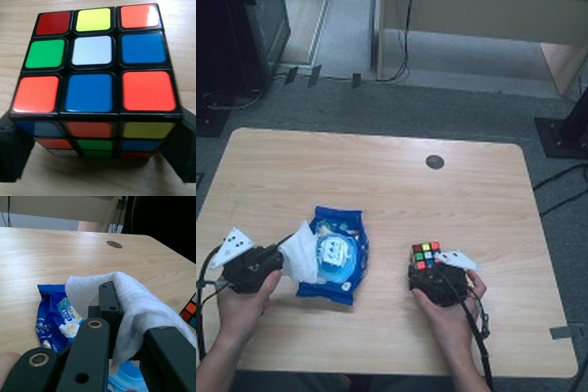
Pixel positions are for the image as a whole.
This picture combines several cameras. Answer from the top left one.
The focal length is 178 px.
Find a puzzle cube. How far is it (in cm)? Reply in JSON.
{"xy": [94, 82], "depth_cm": 5.6}
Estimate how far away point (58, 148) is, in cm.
8.1
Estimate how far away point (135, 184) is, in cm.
9.1
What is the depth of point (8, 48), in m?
0.162
